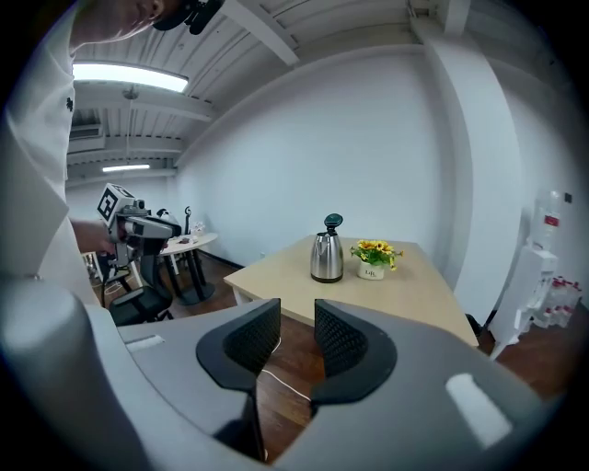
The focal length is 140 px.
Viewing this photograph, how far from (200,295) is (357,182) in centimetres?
221.9

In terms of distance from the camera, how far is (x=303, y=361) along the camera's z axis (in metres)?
0.816

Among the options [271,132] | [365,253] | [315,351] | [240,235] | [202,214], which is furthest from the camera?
[202,214]

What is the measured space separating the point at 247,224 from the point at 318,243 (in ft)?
5.510

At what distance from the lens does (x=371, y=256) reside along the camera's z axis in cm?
54.6

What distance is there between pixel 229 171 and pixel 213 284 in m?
1.812

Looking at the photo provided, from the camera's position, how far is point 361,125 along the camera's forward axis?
3.209 ft

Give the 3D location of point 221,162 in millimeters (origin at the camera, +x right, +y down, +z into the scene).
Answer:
(-1284, -1227, 2091)

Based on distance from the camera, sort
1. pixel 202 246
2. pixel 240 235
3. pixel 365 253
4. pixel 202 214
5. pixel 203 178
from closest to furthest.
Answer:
pixel 365 253, pixel 240 235, pixel 203 178, pixel 202 214, pixel 202 246

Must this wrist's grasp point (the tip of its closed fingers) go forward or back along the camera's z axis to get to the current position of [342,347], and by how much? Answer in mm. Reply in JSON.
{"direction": "back", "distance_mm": 36}

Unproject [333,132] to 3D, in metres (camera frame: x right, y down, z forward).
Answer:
(0.361, -0.946, 1.120)

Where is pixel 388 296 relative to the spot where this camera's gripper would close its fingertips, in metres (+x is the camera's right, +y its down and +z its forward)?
(0.362, 0.190, 0.336)

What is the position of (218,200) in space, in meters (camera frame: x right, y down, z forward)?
(-1.420, -0.610, 2.343)

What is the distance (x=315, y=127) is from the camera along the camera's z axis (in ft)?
3.906

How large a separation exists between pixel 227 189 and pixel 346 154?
6.166 ft

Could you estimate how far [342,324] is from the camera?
73 millimetres

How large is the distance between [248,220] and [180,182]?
11.315 feet

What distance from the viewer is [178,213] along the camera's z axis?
13.093ft

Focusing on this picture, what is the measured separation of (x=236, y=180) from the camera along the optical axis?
1.959 meters

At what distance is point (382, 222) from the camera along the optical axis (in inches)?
43.04

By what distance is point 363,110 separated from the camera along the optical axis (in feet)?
3.036

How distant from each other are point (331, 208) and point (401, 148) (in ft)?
2.687

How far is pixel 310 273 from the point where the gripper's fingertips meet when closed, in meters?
0.600

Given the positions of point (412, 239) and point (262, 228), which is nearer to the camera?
point (412, 239)

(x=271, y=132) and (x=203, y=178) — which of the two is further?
(x=203, y=178)

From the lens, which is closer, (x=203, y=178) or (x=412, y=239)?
(x=412, y=239)

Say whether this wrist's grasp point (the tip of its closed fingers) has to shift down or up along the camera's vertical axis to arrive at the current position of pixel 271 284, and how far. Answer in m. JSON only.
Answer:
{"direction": "down", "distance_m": 0.181}
